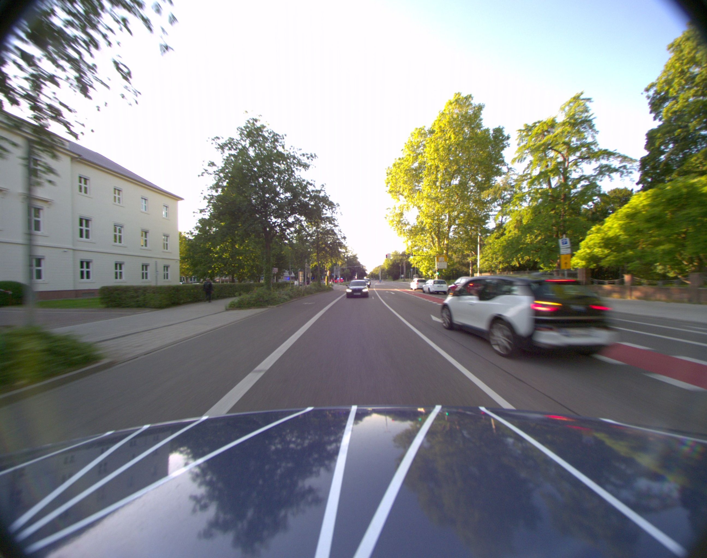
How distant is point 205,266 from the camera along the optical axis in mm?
26602

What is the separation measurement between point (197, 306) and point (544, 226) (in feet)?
92.1

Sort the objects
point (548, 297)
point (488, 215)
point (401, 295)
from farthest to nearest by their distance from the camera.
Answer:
1. point (488, 215)
2. point (401, 295)
3. point (548, 297)

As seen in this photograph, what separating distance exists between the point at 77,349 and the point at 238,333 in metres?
3.55

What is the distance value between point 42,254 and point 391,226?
3896cm

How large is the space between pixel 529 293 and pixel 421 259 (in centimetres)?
4853

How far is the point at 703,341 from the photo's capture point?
6.37m

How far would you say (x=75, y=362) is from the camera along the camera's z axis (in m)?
4.59

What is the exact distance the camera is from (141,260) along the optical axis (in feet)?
96.0

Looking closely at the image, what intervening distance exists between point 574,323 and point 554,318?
22 centimetres

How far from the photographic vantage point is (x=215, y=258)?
87.6ft

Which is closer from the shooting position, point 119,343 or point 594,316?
point 594,316

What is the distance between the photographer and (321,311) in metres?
13.1

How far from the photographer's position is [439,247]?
42.4 metres

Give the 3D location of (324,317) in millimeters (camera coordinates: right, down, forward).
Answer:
(-1321, 1558, 10855)

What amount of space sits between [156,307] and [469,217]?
3900 centimetres

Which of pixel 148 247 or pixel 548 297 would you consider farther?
pixel 148 247

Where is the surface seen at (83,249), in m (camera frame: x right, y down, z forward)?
(-25.66, -3.02, 23.46)

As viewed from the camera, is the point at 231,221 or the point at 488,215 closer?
the point at 231,221

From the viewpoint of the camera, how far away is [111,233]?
26.0 meters

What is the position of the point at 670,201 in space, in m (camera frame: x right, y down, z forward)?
(15.14, -3.83, 11.90)

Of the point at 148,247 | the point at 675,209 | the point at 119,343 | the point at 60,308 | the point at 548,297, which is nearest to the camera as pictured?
the point at 548,297

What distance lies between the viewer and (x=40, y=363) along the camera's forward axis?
13.9 ft
